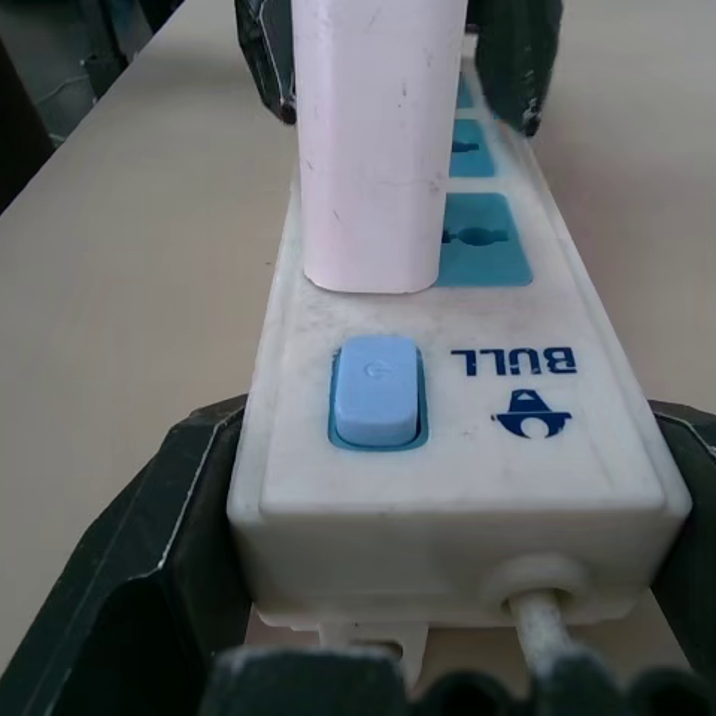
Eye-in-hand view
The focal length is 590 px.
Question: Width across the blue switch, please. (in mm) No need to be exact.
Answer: approx. 12 mm

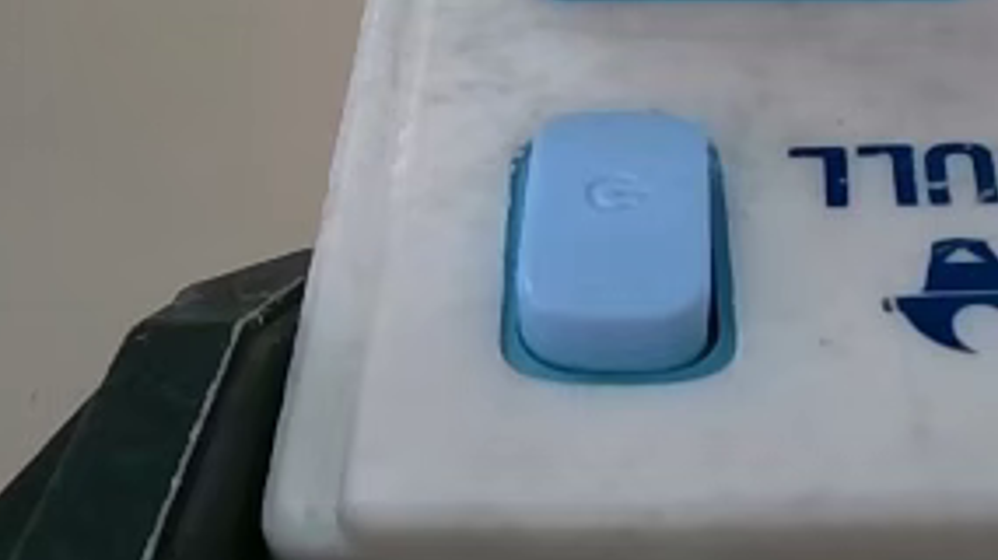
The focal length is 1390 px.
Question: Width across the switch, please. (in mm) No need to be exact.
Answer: approx. 11 mm

